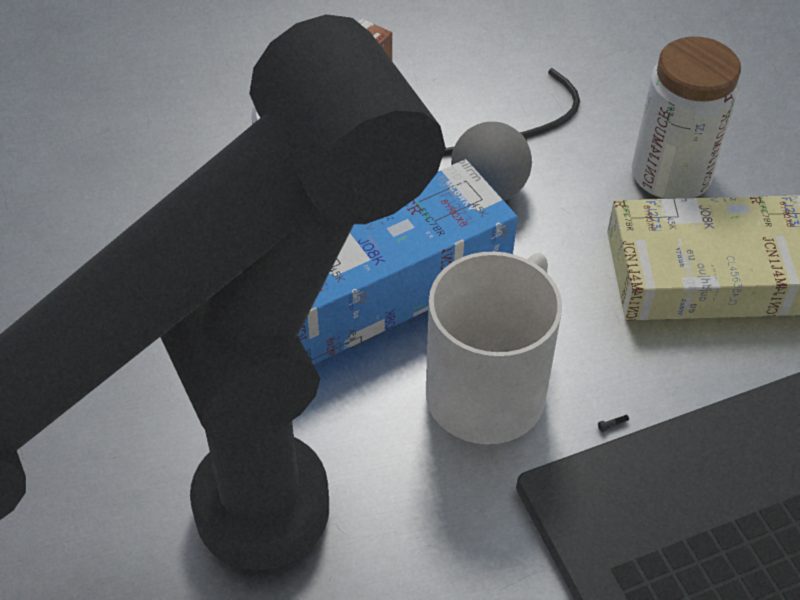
- Given 400 mm, is the jar located at x=686, y=117 nearer the camera than that? Answer yes or no.
- no
- Say whether the spot at x=612, y=209 sits closer to the lens than the spot at x=258, y=444 does. Answer yes or no.
- no
- What's the depth of the mug located at x=491, y=321 in this frame (mm)? Tell me briefly.
- Close to 895 mm.
- Find the depth of the ball located at x=496, y=156. (Unit: mm) Tell me briefly.
- Depth: 964 mm.
- If you measured from the camera, would the spot at x=313, y=23 or the bolt located at x=612, y=422 be closer? Tell me briefly.
- The spot at x=313, y=23 is nearer the lens.
- Tell me how far into the scene the spot at x=313, y=460 sits, measured from the camera. (Unit: mm) Tell me briefly.
- About 818 mm.
- If I drew a straight line from the bolt located at x=612, y=422 to the ball located at x=496, y=156, how long would it be (mm)? Tell me briefly.
- Estimated: 235 mm.
- Compare the spot at x=421, y=424 with the spot at x=199, y=77: which one is closer to the camera? Tell me briefly.
- The closer one is the spot at x=421, y=424.
